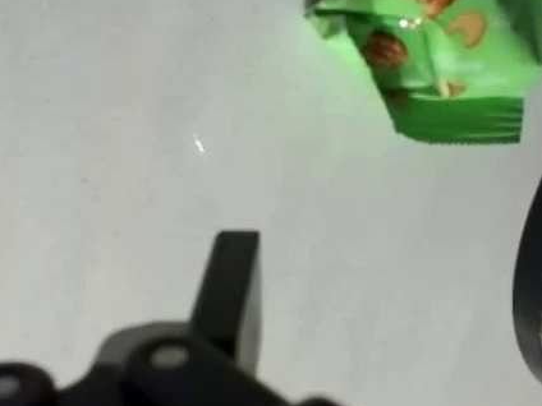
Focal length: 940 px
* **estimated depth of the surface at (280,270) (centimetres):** 25.8
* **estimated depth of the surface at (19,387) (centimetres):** 11.0
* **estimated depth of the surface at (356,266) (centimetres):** 27.1
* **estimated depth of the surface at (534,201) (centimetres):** 29.4
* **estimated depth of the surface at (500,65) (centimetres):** 22.1
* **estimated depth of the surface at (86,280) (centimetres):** 22.9
